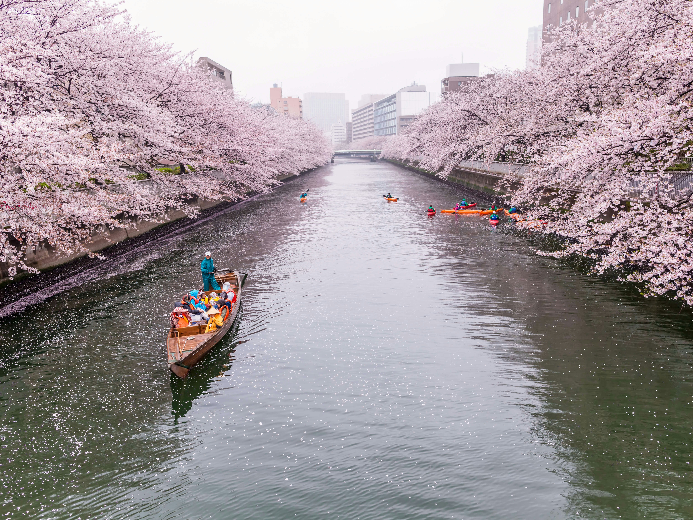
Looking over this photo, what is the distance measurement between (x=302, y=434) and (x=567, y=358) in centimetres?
669

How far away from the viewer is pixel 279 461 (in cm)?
791

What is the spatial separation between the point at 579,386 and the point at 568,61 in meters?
16.8

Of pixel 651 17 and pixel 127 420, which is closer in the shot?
pixel 127 420

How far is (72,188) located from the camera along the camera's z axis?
18.9 metres

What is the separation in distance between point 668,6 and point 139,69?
23.4 metres

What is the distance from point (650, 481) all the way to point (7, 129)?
16398 mm

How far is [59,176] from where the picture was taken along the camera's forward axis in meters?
14.9

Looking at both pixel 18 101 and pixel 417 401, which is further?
pixel 18 101

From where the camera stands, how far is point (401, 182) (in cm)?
6118

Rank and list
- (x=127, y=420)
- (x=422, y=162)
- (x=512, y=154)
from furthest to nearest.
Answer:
(x=422, y=162), (x=512, y=154), (x=127, y=420)

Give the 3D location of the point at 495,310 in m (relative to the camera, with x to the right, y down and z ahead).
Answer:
(4.71, 1.59, 14.17)

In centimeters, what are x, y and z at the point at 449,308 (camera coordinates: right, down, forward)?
(331, 155, 1448)

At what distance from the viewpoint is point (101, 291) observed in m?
17.6

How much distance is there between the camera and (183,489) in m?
7.38

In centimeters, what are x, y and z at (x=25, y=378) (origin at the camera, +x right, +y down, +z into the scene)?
(-774, 285, 1125)

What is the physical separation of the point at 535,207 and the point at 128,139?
28.3m

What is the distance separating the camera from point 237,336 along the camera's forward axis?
13.1 meters

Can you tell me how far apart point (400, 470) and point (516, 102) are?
31880 millimetres

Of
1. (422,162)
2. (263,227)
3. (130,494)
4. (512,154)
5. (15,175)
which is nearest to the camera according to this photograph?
(130,494)

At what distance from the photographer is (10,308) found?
626 inches

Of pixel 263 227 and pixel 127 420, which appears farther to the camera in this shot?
pixel 263 227

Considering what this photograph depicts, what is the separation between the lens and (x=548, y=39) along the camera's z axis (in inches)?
2302
